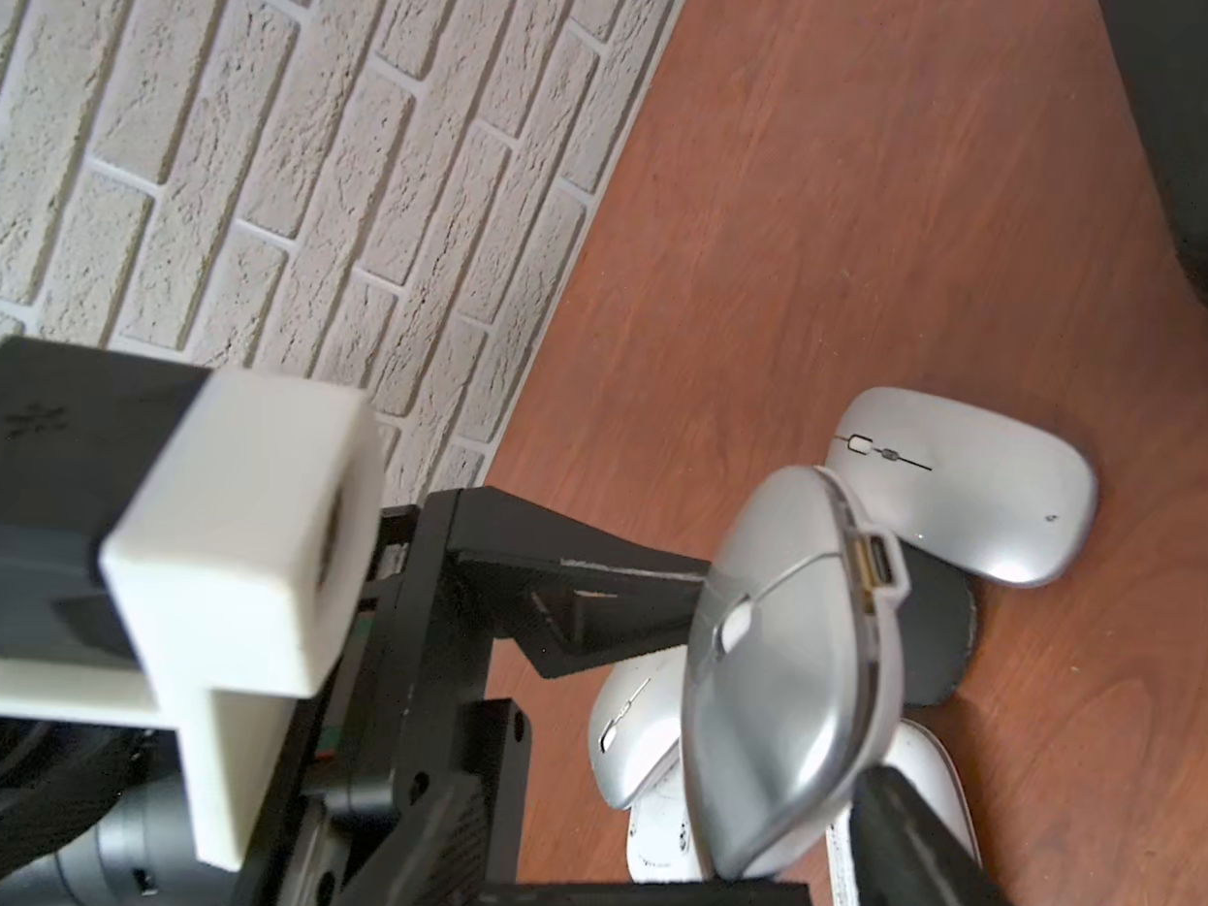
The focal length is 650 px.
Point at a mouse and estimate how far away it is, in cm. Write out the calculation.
Position in the image: (983, 488)
Edge pixels: (835, 438), (1087, 530)
Span in pixels = √((1087 - 835)² + (530 - 438)²) = 268 px
Actual span ≈ 10.7 cm
Depth = focal length × actual span / span in pixels = 650 × 10.7 / 268 = 26.0 cm
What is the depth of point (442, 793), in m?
0.081
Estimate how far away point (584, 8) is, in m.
0.622
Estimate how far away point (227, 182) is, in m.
0.506
